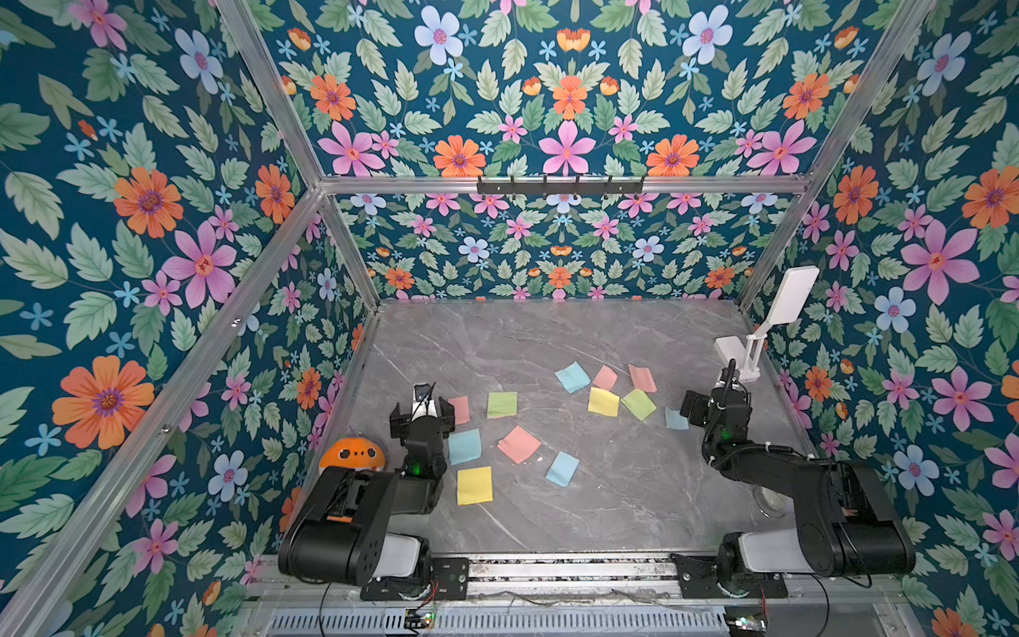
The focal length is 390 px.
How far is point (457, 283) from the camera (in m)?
1.207
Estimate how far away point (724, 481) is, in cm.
88.2
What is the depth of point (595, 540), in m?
0.803
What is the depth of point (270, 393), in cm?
81.5
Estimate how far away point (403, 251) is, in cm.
112.4
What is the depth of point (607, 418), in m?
0.973
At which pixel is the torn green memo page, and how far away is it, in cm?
(637, 401), 100.6 cm
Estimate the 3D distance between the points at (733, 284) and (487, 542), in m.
1.023
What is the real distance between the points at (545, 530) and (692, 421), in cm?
39.8
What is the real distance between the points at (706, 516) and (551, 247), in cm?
77.5
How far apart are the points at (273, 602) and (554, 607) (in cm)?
52.7
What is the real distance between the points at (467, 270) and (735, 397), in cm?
80.6
